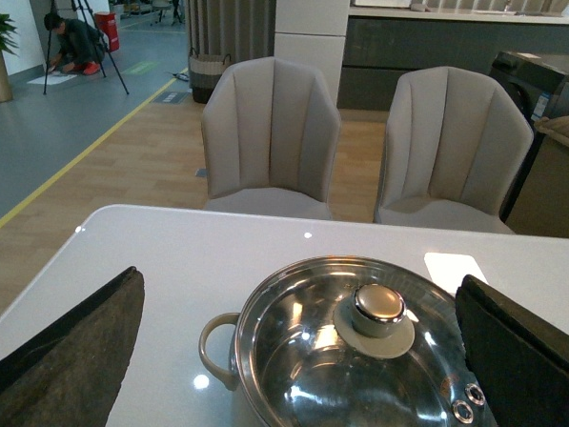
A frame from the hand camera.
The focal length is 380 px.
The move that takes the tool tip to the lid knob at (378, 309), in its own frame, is 8 cm right, 16 cm down and 14 cm forward.
